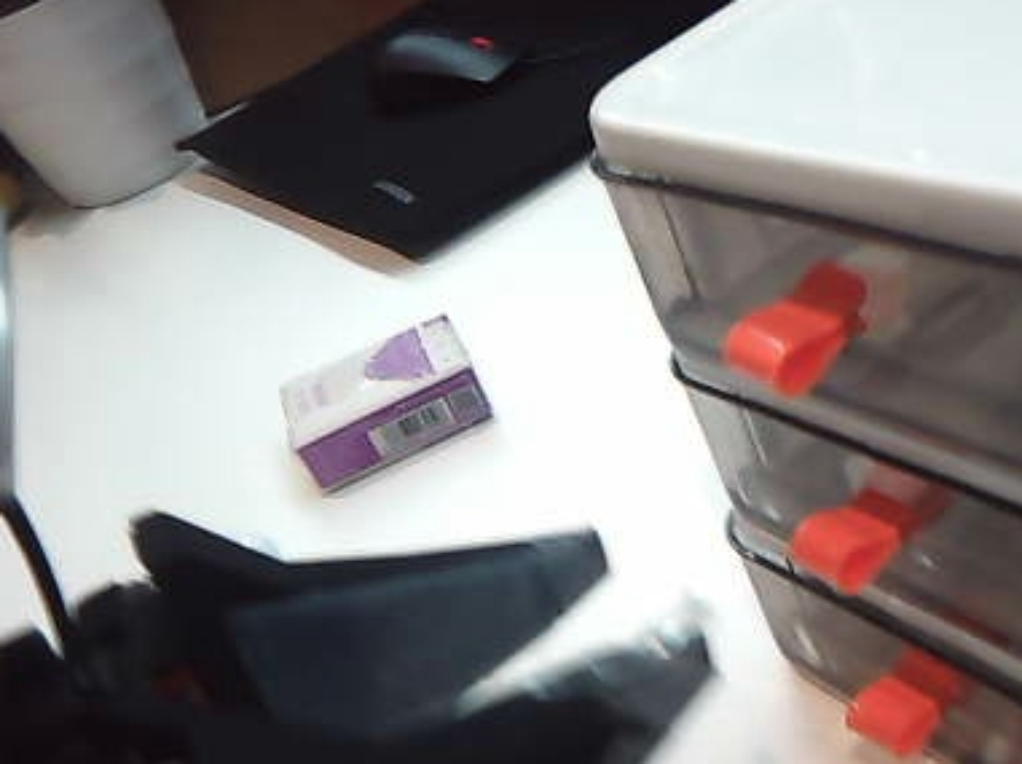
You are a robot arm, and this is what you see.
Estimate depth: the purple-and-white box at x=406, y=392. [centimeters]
approx. 46.5 cm

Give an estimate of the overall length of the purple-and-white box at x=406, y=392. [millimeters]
approx. 73 mm

